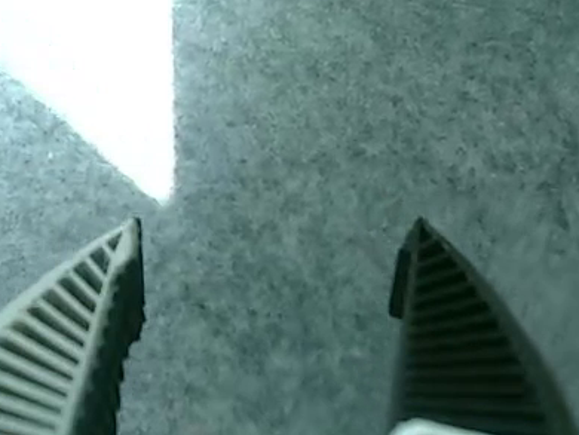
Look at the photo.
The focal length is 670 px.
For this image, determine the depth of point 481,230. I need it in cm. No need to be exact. Close to 26 cm.
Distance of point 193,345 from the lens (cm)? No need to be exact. Roughly 22 cm from the viewpoint.
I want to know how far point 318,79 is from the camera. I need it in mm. Depth: 252 mm.
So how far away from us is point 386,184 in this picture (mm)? Approximately 252 mm.
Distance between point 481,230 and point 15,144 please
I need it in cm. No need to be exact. It's about 17 cm.
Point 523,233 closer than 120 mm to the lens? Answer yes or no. No
